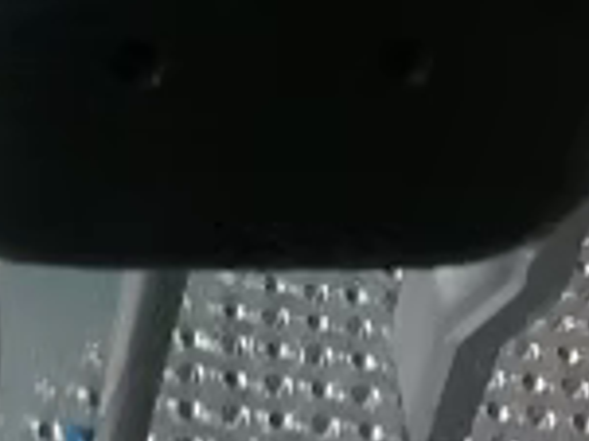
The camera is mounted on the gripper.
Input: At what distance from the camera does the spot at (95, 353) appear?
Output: It's 36.7 centimetres away.
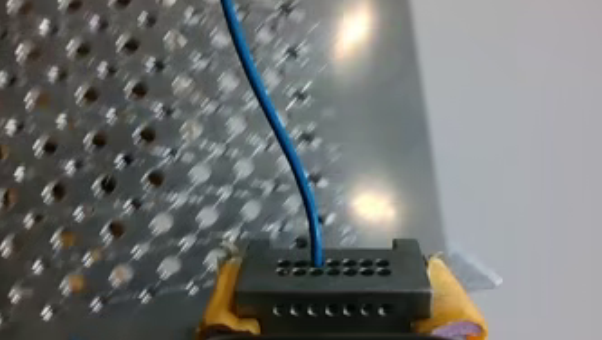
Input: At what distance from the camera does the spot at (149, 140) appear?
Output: It's 24.3 centimetres away.
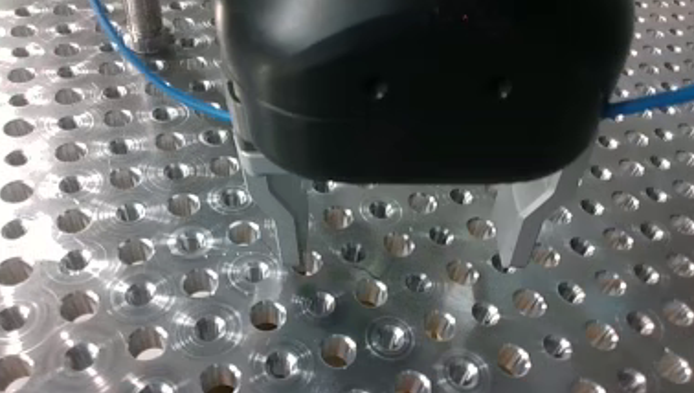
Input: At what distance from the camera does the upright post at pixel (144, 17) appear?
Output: It's 20.5 centimetres away.
